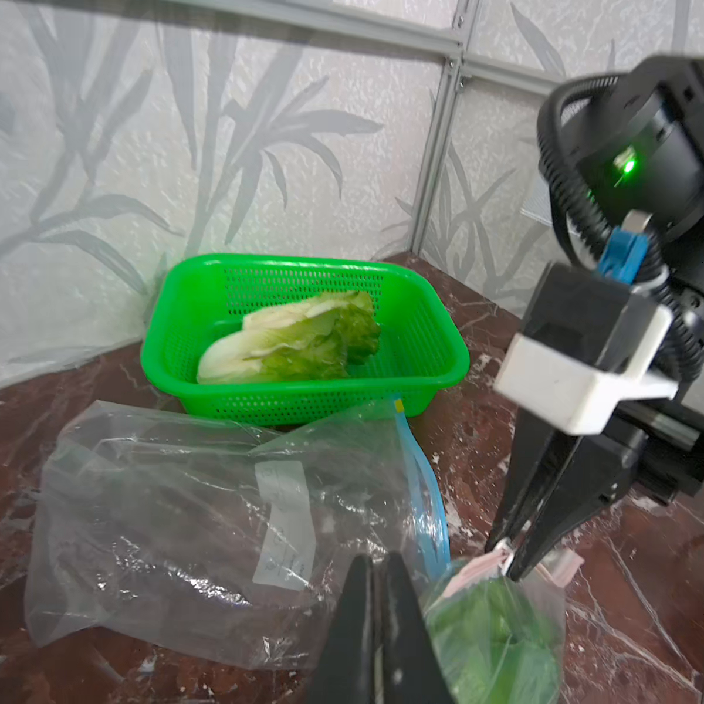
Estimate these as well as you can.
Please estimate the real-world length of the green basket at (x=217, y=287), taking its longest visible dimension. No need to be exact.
376 mm
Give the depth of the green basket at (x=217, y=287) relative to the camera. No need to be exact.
580 mm
